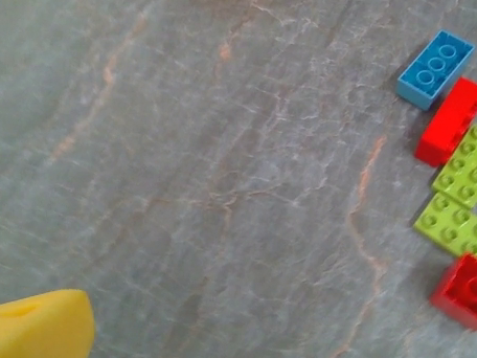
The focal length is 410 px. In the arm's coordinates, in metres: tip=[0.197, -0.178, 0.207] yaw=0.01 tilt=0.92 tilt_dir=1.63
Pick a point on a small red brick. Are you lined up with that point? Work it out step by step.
Small red brick: pixel (471, 290)
Spot straight below the gripper: (320, 346)
Error right in the image ~ 0.091 m
Error up in the image ~ 0.027 m
Image right, in the arm's axes = (cos(yaw), sin(yaw)) = (cos(0.01), sin(0.01)) = (1.000, 0.010)
Image up, in the arm's axes = (-sin(yaw), cos(yaw)) = (-0.010, 1.000)
Move = error right * image right + error up * image up = 0.091 * (1.000, 0.010) + 0.027 * (-0.010, 1.000) = (0.091, 0.028) m
Goal = tip + move = (0.197, -0.178) + (0.091, 0.028) = (0.288, -0.150) m
Length of the move = sqrt(0.091**2 + 0.028**2) = 0.095 m
Lined up (within 0.02 m)? 0.095 >= 0.02, so no
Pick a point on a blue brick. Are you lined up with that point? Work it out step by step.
Blue brick: pixel (435, 69)
Spot straight below the gripper: (320, 346)
Error right in the image ~ 0.100 m
Error up in the image ~ 0.199 m
Image right, in the arm's axes = (cos(yaw), sin(yaw)) = (cos(0.01), sin(0.01)) = (1.000, 0.010)
Image up, in the arm's axes = (-sin(yaw), cos(yaw)) = (-0.010, 1.000)
Move = error right * image right + error up * image up = 0.100 * (1.000, 0.010) + 0.199 * (-0.010, 1.000) = (0.098, 0.200) m
Goal = tip + move = (0.197, -0.178) + (0.098, 0.200) = (0.295, 0.022) m
Length of the move = sqrt(0.098**2 + 0.200**2) = 0.223 m
Lined up (within 0.02 m)? 0.223 >= 0.02, so no
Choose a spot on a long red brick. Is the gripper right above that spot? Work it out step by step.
Long red brick: pixel (450, 120)
Spot straight below the gripper: (320, 346)
Error right in the image ~ 0.100 m
Error up in the image ~ 0.146 m
Image right, in the arm's axes = (cos(yaw), sin(yaw)) = (cos(0.01), sin(0.01)) = (1.000, 0.010)
Image up, in the arm's axes = (-sin(yaw), cos(yaw)) = (-0.010, 1.000)
Move = error right * image right + error up * image up = 0.100 * (1.000, 0.010) + 0.146 * (-0.010, 1.000) = (0.099, 0.147) m
Goal = tip + move = (0.197, -0.178) + (0.099, 0.147) = (0.296, -0.031) m
Length of the move = sqrt(0.099**2 + 0.147**2) = 0.177 m
Lined up (within 0.02 m)? 0.177 >= 0.02, so no
